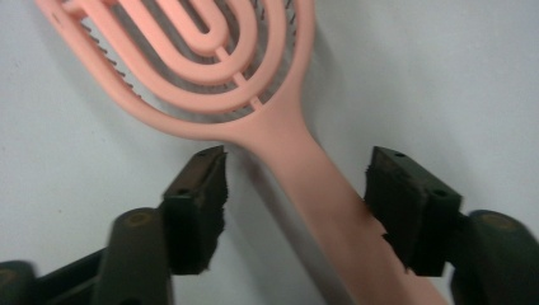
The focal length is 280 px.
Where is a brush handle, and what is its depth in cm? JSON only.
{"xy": [347, 231], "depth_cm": 9.8}
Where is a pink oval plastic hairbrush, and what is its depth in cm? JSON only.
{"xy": [270, 131], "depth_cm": 9.7}
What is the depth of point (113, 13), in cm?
8.5
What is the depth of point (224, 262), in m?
0.12
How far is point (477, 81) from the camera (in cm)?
13.7
